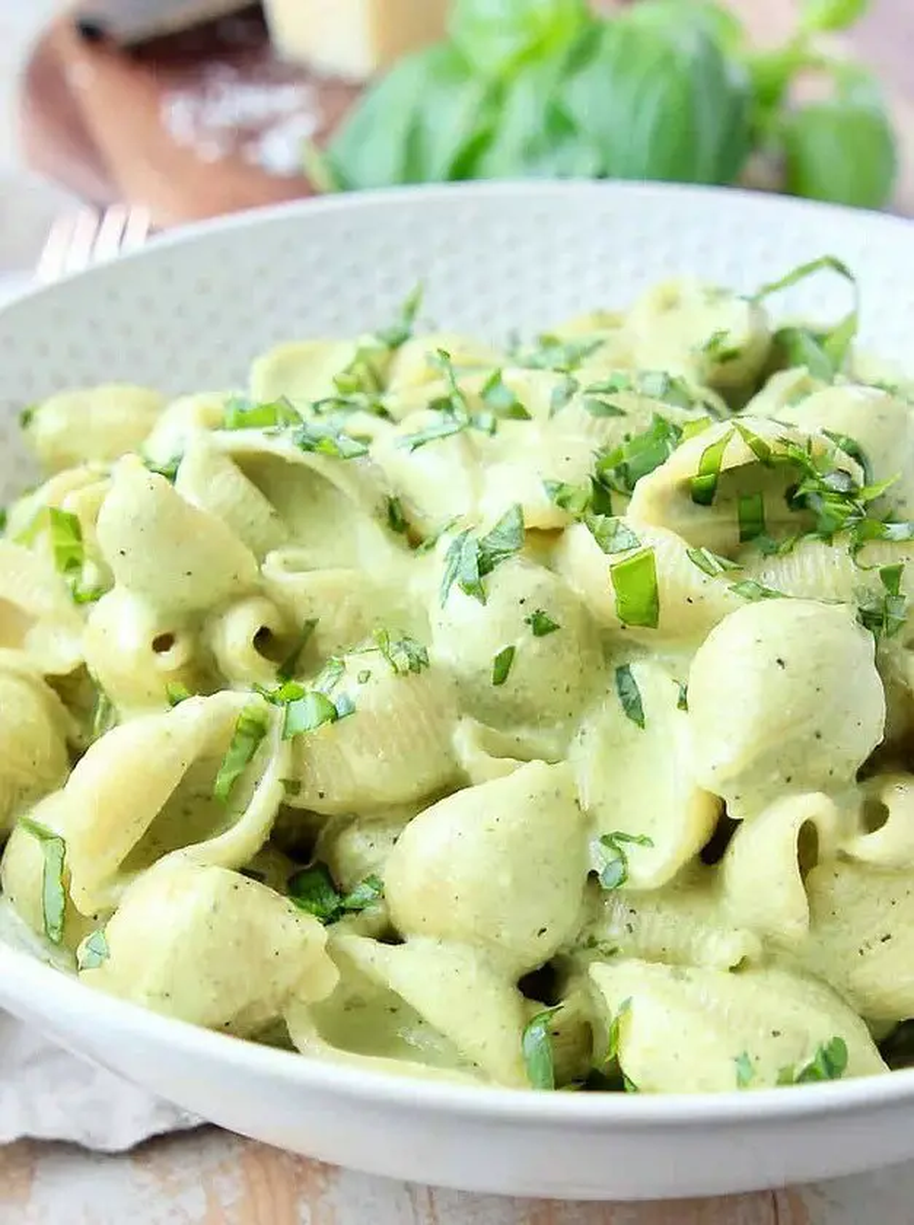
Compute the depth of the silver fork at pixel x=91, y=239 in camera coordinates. 55.3 cm
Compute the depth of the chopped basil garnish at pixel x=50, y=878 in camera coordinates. 36.7 cm
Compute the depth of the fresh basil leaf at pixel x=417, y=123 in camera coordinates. 54.3 cm
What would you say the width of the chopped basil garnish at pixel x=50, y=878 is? 0.3 cm
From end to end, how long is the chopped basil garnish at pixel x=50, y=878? 1.8 cm
